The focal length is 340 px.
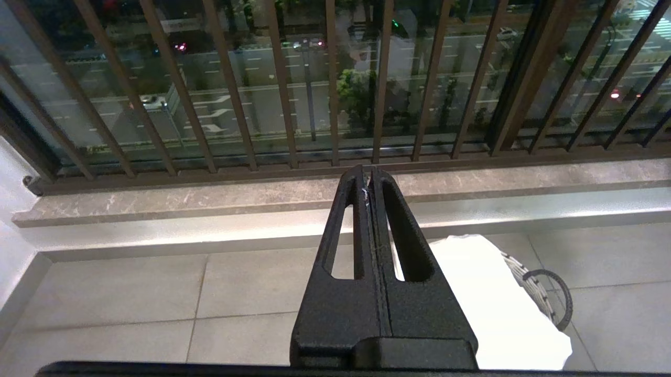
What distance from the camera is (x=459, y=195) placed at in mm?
1070

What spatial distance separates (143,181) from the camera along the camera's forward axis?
3.428 ft

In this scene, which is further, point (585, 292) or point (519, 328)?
point (585, 292)

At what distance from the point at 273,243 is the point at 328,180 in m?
0.32

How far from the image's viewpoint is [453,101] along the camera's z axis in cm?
96.6

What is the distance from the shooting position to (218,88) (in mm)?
873

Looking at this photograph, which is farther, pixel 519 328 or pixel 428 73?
pixel 428 73

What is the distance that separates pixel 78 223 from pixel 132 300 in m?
0.30

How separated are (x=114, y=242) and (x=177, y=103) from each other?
60.5 centimetres

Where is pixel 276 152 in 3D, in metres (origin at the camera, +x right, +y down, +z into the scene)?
(-0.184, -0.118, 1.060)

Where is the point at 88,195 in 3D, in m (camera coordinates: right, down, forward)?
(-0.776, 0.014, 1.069)

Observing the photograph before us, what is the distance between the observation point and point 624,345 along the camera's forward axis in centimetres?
101.3

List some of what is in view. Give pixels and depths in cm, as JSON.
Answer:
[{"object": "laundry basket", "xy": [534, 282], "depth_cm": 81.0}]

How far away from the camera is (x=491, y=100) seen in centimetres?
98.8

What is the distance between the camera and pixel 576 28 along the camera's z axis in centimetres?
81.4

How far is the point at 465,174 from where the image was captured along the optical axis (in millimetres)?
1103

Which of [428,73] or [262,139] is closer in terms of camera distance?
[428,73]

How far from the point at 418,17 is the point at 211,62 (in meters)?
0.49
